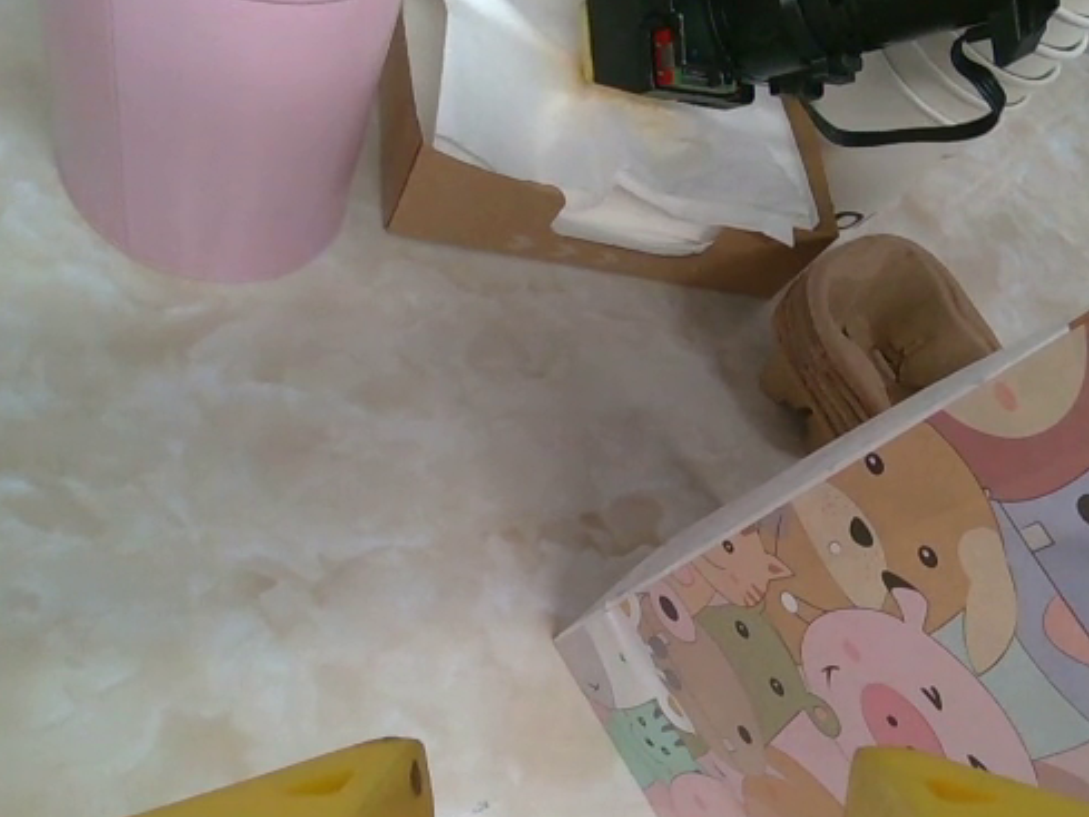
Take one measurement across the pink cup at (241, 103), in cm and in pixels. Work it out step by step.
True size ≈ 9.9 cm
Opposite edges: (54, 103), (370, 103)
Size in the image = 370 − 54 = 316 px
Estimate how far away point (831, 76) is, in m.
0.335
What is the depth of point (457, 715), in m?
0.315
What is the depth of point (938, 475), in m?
0.168
